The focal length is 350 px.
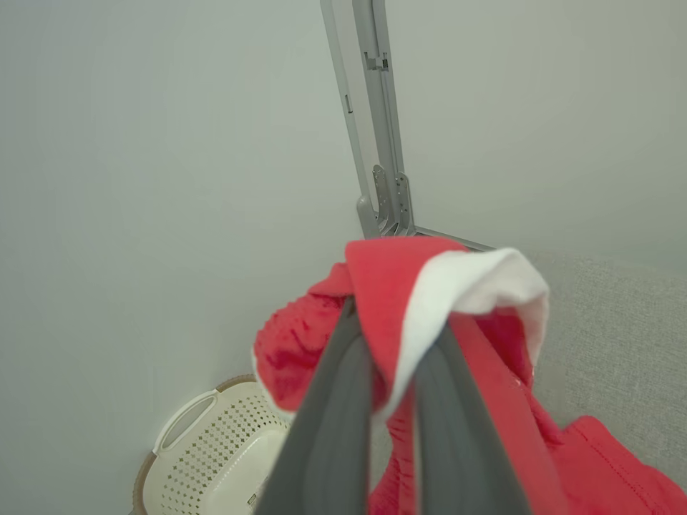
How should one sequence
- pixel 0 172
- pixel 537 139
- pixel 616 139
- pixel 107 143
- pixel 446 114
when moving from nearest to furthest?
pixel 0 172 → pixel 107 143 → pixel 616 139 → pixel 537 139 → pixel 446 114

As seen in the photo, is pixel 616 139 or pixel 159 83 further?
pixel 616 139

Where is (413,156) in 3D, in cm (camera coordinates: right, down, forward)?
(15.8, -23.0, 77.2)

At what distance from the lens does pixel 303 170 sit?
0.624m

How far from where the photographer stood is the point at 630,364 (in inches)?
10.69

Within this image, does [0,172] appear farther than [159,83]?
No

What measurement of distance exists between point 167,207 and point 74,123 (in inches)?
5.22

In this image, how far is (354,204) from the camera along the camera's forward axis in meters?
0.761

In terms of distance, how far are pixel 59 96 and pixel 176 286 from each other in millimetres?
260

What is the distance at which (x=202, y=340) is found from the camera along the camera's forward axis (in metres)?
0.578

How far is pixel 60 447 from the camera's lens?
18.32 inches

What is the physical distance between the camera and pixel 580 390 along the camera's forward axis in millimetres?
270

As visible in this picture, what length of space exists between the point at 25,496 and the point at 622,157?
95.2 cm

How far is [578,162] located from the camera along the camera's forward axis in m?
0.552

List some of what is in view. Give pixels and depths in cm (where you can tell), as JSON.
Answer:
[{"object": "separate red cloth", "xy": [382, 278]}, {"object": "basket", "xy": [225, 443], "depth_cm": 61.8}]

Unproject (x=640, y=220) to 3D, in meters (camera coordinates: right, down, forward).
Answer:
(0.512, -0.063, 0.542)

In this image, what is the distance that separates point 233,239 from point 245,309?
13.3 centimetres

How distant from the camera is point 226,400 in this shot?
0.603m
